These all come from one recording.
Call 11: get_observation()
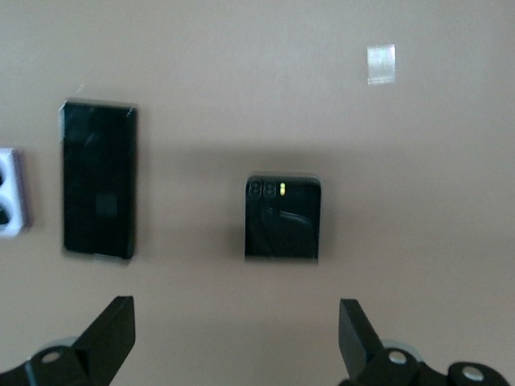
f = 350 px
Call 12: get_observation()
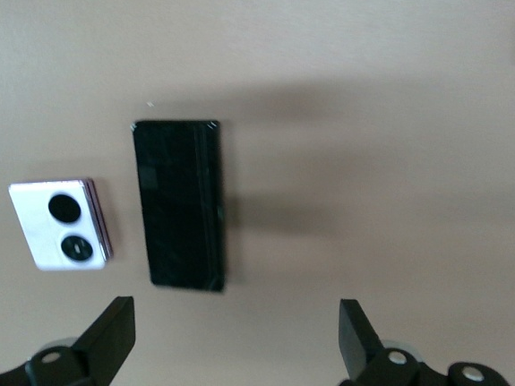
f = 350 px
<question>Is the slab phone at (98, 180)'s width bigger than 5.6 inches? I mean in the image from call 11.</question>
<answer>no</answer>
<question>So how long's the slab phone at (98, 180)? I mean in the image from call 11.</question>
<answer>The maximum extent of the slab phone at (98, 180) is roughly 5.9 inches.</answer>
